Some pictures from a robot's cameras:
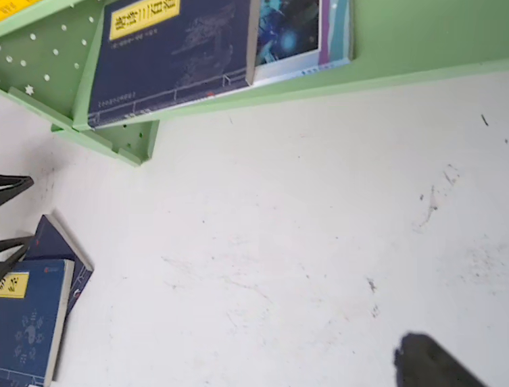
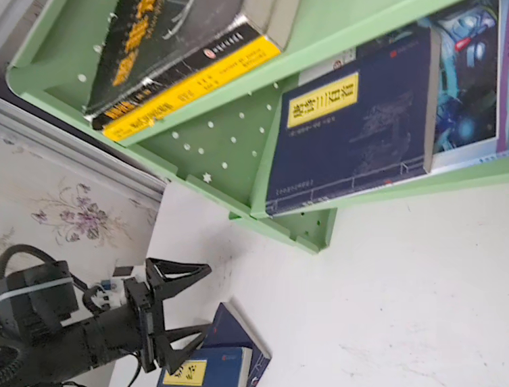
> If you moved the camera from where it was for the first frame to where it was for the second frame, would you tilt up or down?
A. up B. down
A
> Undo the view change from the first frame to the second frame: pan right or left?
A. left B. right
B
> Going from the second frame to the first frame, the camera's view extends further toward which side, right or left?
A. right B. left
A
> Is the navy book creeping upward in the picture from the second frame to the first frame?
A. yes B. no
A
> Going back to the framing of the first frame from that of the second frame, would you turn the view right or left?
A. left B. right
B
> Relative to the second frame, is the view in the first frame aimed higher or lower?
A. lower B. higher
A
